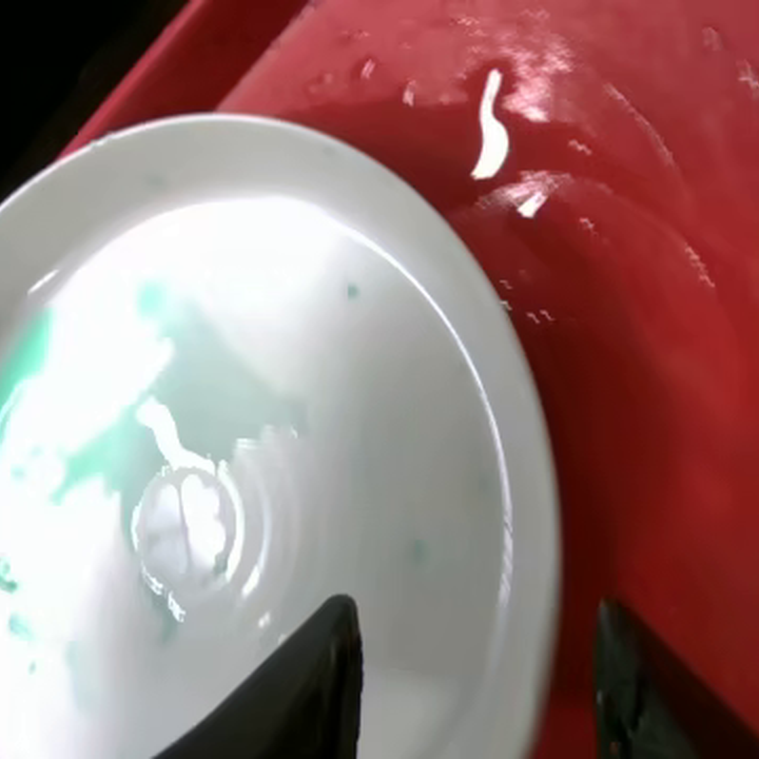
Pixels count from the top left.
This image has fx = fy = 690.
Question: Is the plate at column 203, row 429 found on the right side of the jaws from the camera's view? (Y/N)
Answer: N

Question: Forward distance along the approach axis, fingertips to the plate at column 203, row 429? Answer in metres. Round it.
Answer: 0.06

